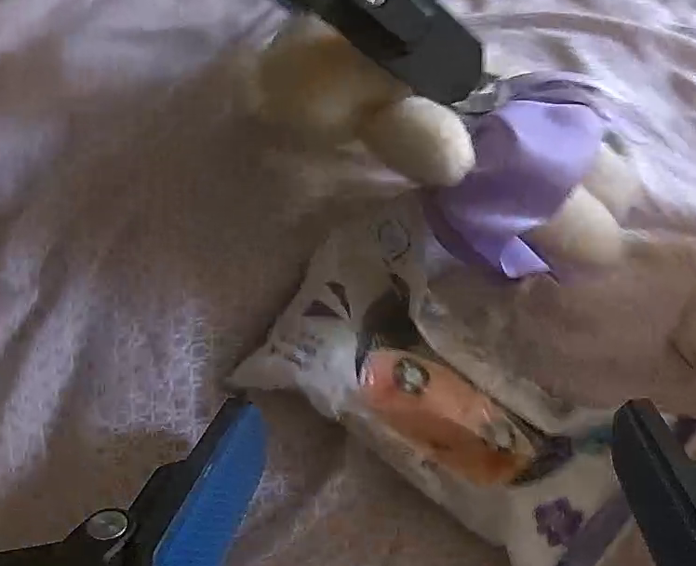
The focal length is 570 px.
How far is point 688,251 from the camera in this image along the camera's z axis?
0.525 feet

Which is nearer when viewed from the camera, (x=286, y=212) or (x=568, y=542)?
(x=568, y=542)

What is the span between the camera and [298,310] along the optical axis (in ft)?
0.47

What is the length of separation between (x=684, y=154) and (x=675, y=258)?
46 millimetres

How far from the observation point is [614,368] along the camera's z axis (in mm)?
145

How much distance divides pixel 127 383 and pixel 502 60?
0.16 meters

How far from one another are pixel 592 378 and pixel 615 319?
0.065 feet

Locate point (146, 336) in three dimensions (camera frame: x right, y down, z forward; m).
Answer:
(-0.051, 0.014, 0.140)

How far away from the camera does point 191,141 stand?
6.57 inches

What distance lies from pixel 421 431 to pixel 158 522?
0.229 ft

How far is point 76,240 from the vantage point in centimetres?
15.2

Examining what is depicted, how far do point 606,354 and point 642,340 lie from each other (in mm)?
13

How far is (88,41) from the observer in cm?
18.9

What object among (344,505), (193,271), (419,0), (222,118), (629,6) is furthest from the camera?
(629,6)

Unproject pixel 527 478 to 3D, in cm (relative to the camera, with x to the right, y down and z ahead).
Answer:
(4.0, 4.6, 12.4)

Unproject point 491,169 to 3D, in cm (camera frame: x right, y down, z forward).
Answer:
(2.8, -2.3, 11.1)

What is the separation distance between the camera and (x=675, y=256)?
6.26 inches

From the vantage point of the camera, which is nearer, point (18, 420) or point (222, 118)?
point (18, 420)

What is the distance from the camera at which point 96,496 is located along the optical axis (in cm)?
12.3

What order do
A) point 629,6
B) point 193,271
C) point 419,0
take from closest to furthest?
point 419,0 < point 193,271 < point 629,6

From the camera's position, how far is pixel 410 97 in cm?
11.5

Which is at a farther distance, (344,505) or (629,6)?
(629,6)

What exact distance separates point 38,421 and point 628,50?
241mm
